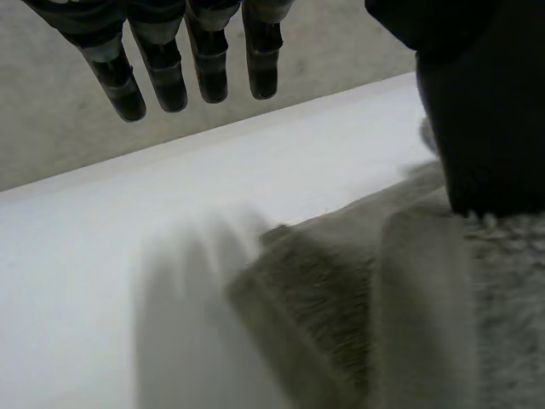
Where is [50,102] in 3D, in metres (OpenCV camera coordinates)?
(-0.371, -0.175, 0.552)

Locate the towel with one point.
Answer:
(341, 324)

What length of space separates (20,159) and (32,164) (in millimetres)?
19

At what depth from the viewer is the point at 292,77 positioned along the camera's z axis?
69.3 cm

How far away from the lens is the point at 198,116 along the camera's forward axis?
64.9cm

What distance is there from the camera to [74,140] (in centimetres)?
58.3

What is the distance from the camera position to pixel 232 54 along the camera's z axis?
633 mm

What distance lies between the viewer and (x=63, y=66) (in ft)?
1.78

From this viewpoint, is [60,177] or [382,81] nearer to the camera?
[60,177]

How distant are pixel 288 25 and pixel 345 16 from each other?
13.2 centimetres

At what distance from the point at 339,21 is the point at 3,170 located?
0.69m

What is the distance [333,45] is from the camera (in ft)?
2.31

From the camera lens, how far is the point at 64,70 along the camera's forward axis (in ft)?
1.79

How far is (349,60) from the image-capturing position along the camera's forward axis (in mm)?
727

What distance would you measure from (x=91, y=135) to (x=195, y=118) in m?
0.19

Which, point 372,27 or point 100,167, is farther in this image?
point 372,27

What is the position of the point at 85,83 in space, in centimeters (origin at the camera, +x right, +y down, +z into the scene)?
(-31.8, -21.1, 56.1)

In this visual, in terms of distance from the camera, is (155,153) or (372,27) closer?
(155,153)
